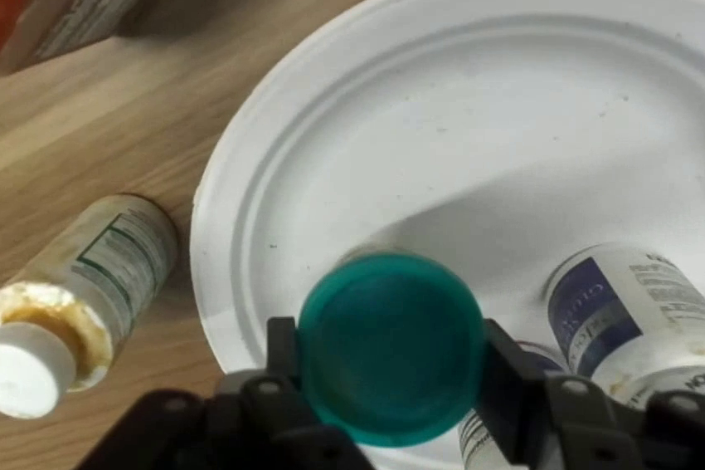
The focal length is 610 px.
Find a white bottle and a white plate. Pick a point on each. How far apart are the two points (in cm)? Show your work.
White bottle: pixel (65, 308), depth ≈ 17.9 cm
White plate: pixel (522, 115), depth ≈ 20.3 cm
Gap in the image plane ≈ 15.7 cm
Depth gap = 20.3 − 17.9 = 2.4 cm
Straight-line distance = √(gap in the image plane² + depth gap²) = √(15.7² + 2.4²) = 15.9 cm
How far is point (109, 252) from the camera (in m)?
0.203
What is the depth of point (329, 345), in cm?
16.2
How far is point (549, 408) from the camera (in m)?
0.118
